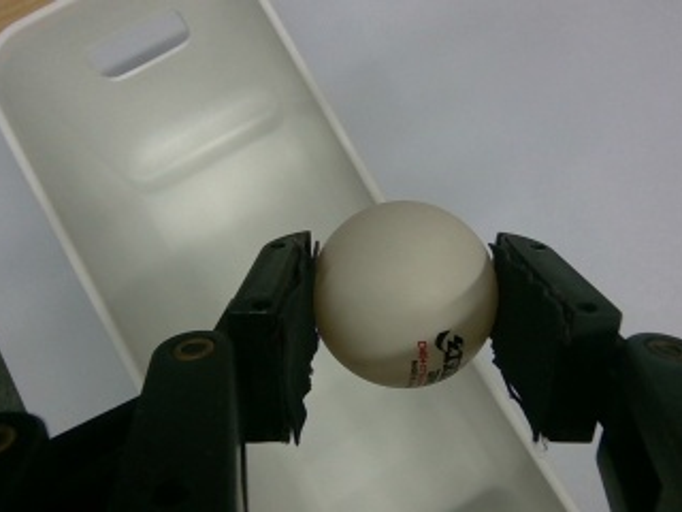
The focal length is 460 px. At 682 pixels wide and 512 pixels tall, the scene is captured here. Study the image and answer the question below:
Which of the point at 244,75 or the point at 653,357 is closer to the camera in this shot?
the point at 653,357

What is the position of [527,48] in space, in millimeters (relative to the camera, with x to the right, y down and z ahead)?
(103, -115, 250)

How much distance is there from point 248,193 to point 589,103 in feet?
0.62

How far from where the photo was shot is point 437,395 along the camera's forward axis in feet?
0.75

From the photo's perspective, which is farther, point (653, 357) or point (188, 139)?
point (188, 139)

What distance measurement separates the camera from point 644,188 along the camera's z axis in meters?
0.24

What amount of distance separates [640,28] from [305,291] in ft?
0.88

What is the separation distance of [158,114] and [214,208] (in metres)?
0.05

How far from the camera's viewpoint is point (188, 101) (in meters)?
0.23

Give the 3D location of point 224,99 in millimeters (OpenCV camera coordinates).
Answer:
(-60, -81, 243)

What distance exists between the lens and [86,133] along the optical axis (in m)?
0.21

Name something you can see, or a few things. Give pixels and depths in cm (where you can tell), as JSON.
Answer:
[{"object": "long white plastic bin", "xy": [165, 182], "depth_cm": 24.9}, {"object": "white ping-pong ball", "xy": [406, 293]}]

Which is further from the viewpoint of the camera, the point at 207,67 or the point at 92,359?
the point at 92,359

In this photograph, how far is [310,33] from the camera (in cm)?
25.8

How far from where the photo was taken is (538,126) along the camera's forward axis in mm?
244

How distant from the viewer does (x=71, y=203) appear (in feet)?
0.56

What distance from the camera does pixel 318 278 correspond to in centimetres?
9.7

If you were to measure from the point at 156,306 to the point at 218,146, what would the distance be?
0.09 meters
